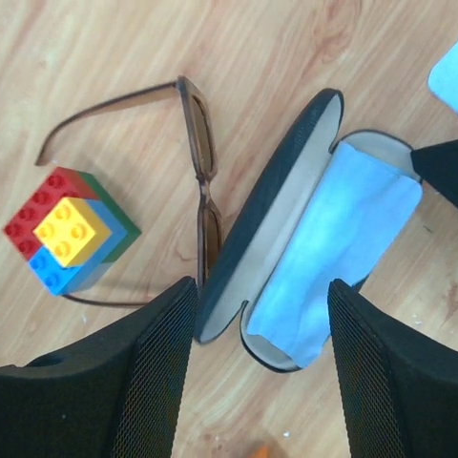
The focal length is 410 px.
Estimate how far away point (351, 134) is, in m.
0.265
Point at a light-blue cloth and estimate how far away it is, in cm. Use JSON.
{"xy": [365, 197], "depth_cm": 24.4}
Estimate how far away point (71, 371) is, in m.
0.063
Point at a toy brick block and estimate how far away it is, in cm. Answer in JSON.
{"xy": [71, 231], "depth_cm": 25.1}
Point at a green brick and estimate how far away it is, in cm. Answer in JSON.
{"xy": [90, 178], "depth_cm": 30.8}
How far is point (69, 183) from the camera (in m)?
0.277
